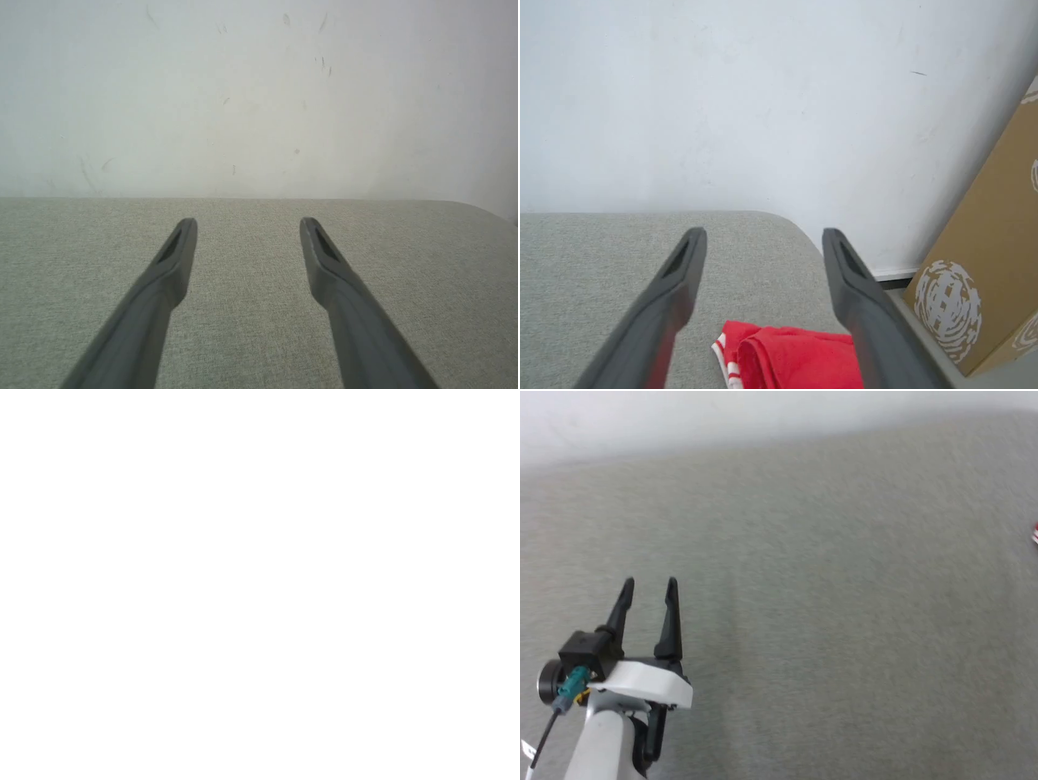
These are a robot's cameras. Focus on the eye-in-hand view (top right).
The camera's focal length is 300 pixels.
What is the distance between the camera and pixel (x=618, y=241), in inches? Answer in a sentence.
Pixel (x=618, y=241) sits 13.7 inches from the camera.
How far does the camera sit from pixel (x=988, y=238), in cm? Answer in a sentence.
In camera coordinates, pixel (x=988, y=238) has a depth of 64.8 centimeters.
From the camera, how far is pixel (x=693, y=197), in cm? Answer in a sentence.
The distance from the camera to pixel (x=693, y=197) is 55.8 centimeters.
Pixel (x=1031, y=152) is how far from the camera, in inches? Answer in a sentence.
From the viewpoint of this photo, pixel (x=1031, y=152) is 23.2 inches away.
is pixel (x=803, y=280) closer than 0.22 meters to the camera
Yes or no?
No.
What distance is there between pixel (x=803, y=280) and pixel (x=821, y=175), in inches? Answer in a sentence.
Measured in 3D, the distance from pixel (x=803, y=280) to pixel (x=821, y=175) is 12.1 inches.
